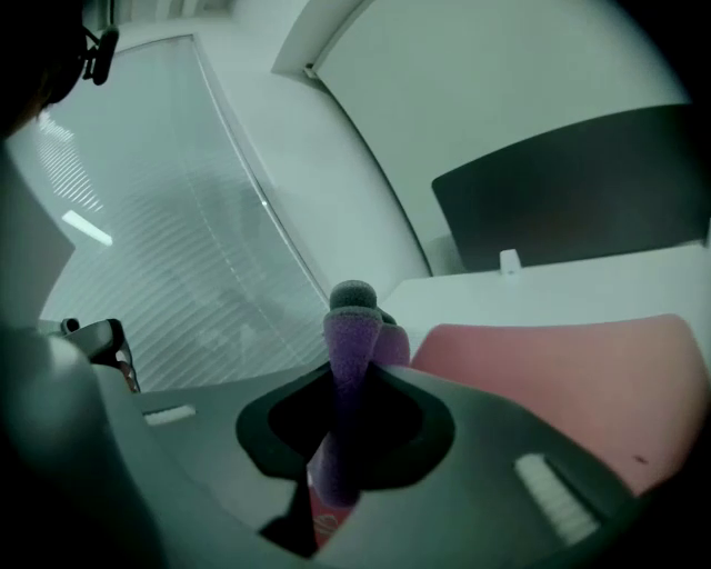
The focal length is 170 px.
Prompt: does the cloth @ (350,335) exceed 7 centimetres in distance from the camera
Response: Yes

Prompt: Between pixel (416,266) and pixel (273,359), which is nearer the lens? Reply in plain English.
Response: It looks like pixel (273,359) is nearer.

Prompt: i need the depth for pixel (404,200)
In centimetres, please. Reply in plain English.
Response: Pixel (404,200) sits about 59.3 centimetres away.

